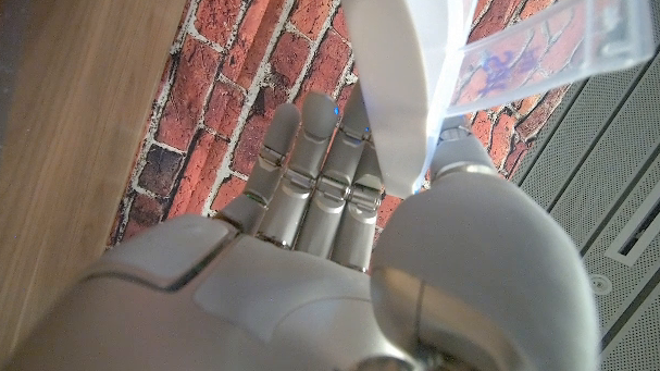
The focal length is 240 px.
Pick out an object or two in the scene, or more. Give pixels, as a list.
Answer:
- medicine box (499, 56)

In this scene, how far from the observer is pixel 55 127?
9.81 inches

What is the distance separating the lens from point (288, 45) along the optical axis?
463 millimetres

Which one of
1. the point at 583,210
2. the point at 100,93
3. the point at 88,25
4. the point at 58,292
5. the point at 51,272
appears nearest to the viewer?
the point at 88,25

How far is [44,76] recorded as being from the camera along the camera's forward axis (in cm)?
21.7

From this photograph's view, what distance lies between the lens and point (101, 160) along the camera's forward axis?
1.147ft

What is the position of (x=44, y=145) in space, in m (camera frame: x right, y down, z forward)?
(-0.287, -0.037, 0.244)

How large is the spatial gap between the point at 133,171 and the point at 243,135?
20.7cm

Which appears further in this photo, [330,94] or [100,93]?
[330,94]

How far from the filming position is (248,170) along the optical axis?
524mm

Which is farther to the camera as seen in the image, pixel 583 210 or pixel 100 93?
pixel 583 210

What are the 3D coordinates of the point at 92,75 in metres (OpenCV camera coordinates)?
(-0.261, -0.111, 0.270)

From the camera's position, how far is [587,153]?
1.162m

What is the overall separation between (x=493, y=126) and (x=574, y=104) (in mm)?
1105

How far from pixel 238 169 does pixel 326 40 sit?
29.5 centimetres

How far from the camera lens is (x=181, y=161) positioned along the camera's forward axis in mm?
475

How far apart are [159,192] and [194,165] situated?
0.078 m

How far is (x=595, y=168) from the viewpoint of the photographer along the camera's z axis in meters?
1.115
